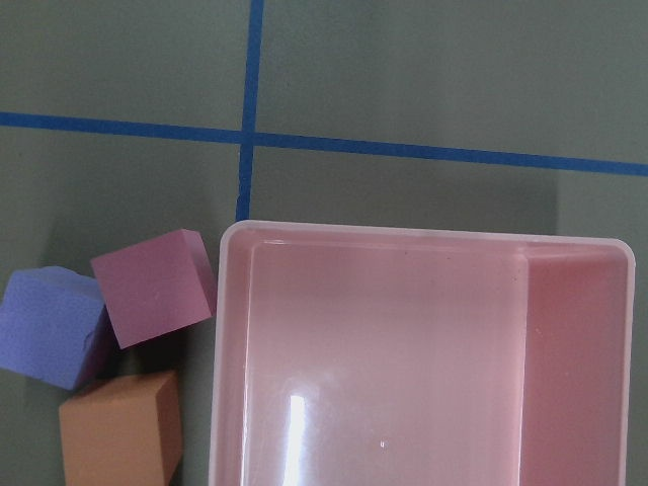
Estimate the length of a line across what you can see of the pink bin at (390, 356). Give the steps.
Physical size: about 24.9 cm
Opposite edges: (216, 352), (627, 372)
Size in pixels = sqrt((627 - 216)^2 + (372 - 352)^2) = 411 px
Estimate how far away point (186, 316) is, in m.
0.300
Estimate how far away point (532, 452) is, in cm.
36.6
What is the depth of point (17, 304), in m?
0.291
